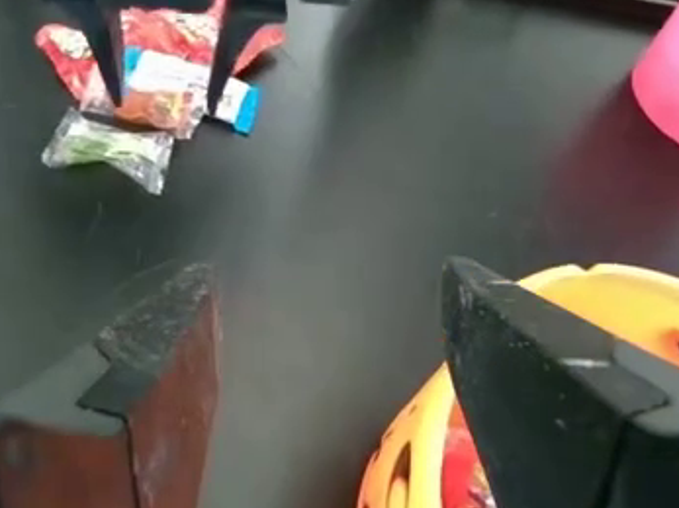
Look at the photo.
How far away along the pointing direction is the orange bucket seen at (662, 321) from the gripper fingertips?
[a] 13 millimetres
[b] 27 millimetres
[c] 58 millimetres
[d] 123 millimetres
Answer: [d] 123 millimetres
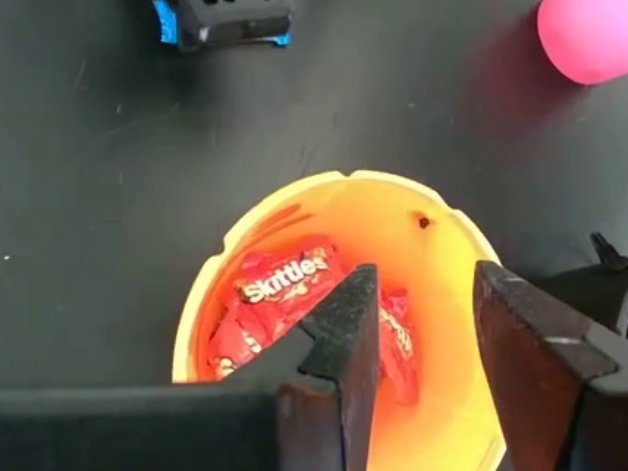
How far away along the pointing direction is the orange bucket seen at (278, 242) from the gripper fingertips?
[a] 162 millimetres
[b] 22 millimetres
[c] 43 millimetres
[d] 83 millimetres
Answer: [a] 162 millimetres
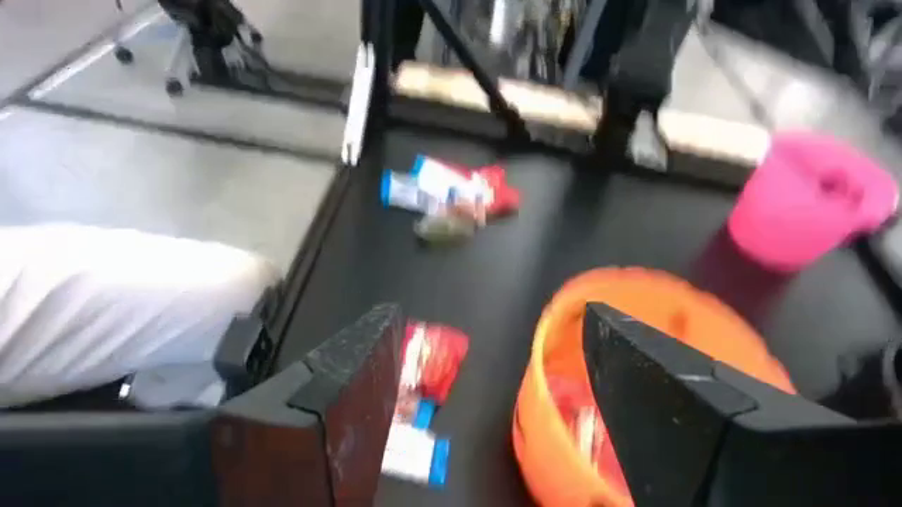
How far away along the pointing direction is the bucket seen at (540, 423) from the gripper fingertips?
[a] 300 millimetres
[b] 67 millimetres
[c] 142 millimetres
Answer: [c] 142 millimetres
